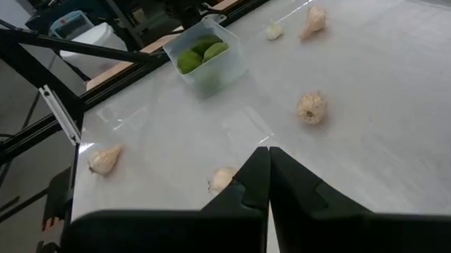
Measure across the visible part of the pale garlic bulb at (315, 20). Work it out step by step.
True size ≈ 5.3 cm
Endpoints: (310, 35), (320, 8)
Apparent size = √((320 - 310)² + (35 - 8)²) = 29 px
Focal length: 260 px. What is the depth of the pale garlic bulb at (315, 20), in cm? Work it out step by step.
Distance from the camera = focal length × true size / apparent size = 260 × 5.3 / 29 = 47.5 cm
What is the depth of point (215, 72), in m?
0.467
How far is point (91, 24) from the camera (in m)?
2.225
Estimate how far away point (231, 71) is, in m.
0.483
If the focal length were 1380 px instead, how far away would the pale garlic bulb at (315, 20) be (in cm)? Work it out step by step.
Distance from the camera = focal length × true size / apparent size = 1380 × 5.3 / 29 = 252.2 cm
